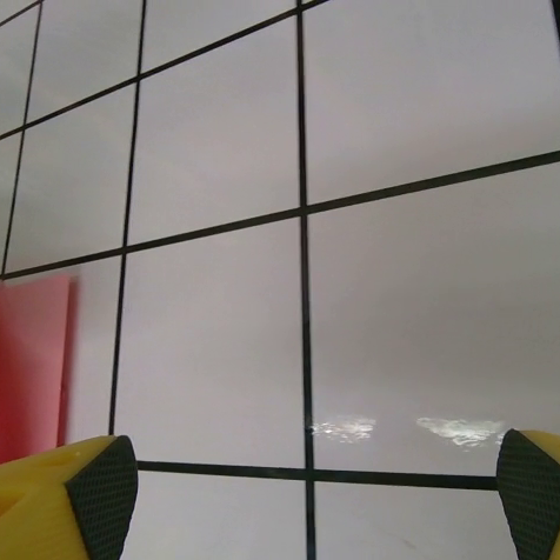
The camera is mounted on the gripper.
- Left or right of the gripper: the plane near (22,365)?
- Left
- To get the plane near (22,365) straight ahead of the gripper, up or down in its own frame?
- Down
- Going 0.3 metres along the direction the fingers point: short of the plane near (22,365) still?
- No
